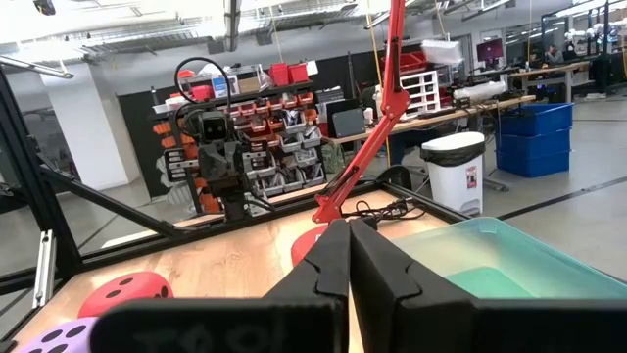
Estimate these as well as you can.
**Which side of the purple die at (66, 338) do I put my fingers on to slide it farther from the gripper, right or left, in the camera view?**
right

**In a per-half count of items, which half's total, right or left, does the purple die at (66, 338) add to?**
left

